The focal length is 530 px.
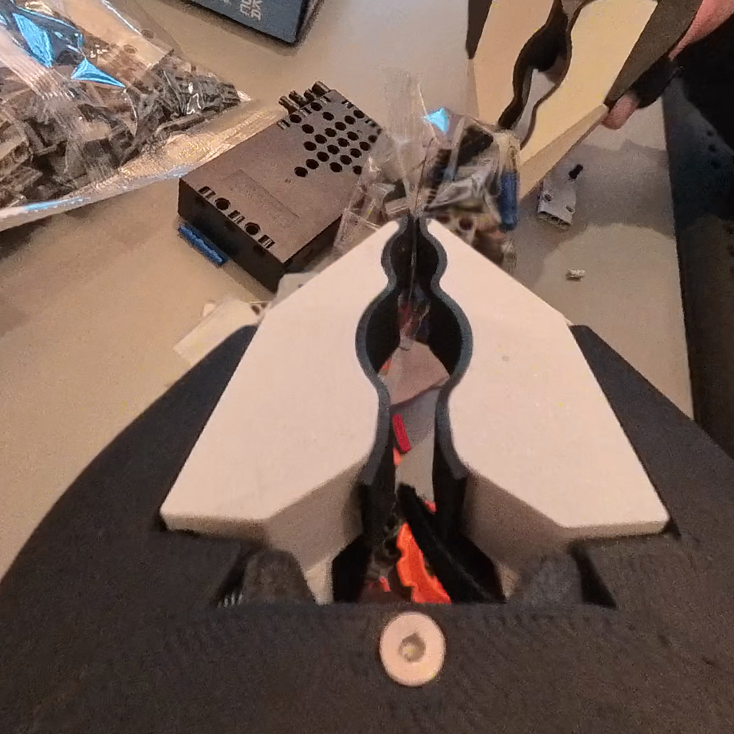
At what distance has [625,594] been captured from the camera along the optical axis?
59mm

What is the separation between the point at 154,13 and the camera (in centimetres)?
27.7

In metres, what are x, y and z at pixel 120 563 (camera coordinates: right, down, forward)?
(-0.027, 0.021, 0.067)

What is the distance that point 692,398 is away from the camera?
29.0 cm

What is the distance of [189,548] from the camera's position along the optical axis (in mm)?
68

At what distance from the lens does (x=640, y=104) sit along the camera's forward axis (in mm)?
204

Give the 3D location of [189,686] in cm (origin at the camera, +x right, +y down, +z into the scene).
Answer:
(-1.5, 2.7, 5.4)

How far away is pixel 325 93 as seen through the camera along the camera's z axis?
26.2 cm

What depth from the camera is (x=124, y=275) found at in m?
0.22

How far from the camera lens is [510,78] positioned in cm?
19.2

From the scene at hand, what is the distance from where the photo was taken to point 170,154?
0.759 ft

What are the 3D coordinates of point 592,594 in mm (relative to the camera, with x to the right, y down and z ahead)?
(25, 24, 61)
